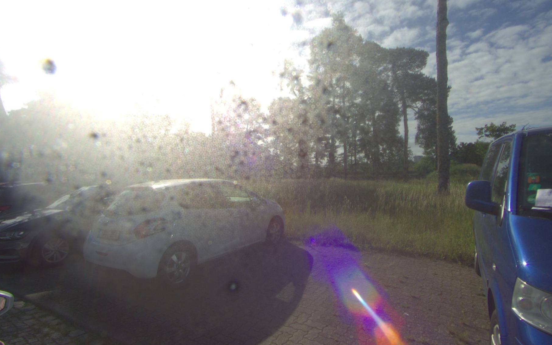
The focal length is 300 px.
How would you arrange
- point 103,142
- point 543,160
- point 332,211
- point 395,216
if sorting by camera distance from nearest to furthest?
1. point 543,160
2. point 395,216
3. point 332,211
4. point 103,142

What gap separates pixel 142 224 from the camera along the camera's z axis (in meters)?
3.95

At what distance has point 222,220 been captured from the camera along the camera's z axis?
4.90 meters

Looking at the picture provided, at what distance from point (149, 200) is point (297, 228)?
3.99 metres

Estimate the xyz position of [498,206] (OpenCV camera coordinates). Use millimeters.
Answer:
(1619, 242, 2151)

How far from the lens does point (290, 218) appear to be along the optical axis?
7.86 m

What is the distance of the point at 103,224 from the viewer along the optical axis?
4135 millimetres

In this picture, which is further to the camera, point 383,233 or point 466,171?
point 466,171

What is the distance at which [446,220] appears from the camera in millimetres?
6851

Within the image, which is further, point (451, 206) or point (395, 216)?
point (395, 216)

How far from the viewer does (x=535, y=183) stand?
2.10 meters

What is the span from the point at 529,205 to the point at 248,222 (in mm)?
4196

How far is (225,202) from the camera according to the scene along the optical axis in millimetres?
5133

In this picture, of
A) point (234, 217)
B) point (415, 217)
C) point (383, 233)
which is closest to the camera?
point (234, 217)

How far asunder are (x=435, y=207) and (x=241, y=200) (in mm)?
5158

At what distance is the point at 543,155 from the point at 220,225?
410cm

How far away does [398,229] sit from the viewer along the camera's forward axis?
6625mm

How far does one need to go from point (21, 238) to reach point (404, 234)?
6950 millimetres

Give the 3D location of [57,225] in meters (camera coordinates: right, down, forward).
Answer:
(-3.96, 0.92, 5.39)

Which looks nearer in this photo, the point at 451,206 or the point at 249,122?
the point at 451,206

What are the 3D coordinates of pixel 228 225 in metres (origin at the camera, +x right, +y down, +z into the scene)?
(-0.79, 0.85, 4.97)

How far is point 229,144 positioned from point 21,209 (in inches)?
2304

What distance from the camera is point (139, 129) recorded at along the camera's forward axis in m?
35.2
